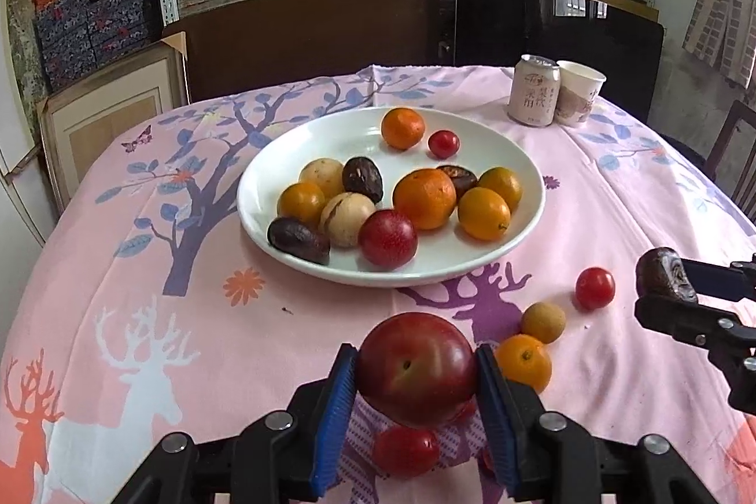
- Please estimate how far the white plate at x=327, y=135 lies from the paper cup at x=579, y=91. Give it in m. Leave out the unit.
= 0.331
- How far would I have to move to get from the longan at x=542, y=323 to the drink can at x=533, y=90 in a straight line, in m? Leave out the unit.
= 0.335
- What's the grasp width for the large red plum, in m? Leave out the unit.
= 0.038
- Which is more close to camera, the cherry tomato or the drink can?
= cherry tomato
